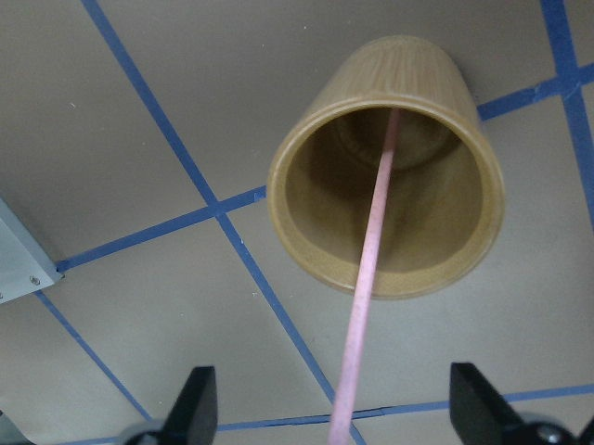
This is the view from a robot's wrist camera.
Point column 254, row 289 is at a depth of 35.4 cm.
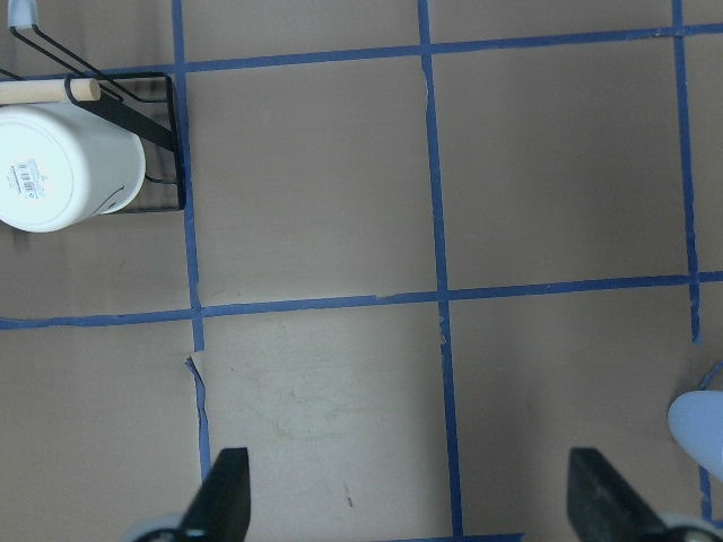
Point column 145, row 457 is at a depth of 50.8 cm.
